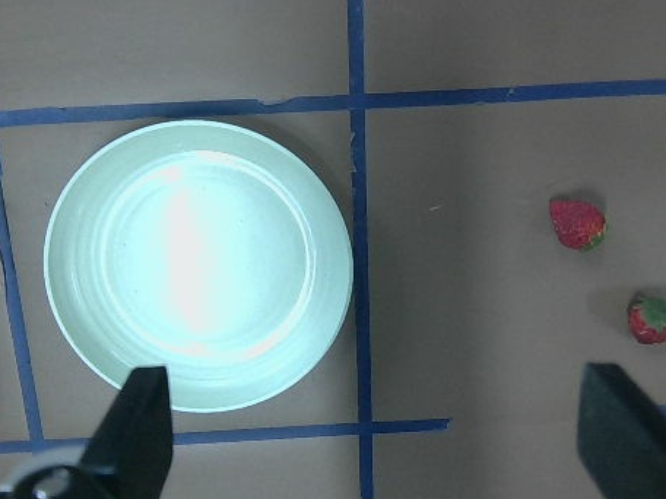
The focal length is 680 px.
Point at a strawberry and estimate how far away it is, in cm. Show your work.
Pixel: (580, 226)
Opposite edges: (554, 225), (605, 225)
Size in pixels = 605 − 554 = 51 px
Actual size ≈ 3.1 cm
Distance from the camera = focal length × actual size ÷ size in pixels = 680 × 3.1 ÷ 51 = 41.3 cm
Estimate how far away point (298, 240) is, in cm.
45.3
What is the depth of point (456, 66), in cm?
43.7
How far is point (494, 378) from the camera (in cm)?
49.3
